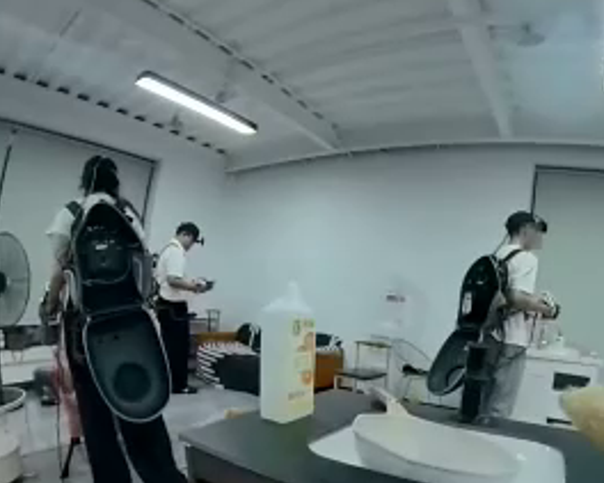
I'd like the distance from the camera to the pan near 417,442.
2.0ft
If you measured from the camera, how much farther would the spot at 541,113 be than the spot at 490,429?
6.7ft
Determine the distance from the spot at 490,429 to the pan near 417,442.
0.5ft
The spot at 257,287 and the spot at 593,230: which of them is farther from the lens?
The spot at 257,287
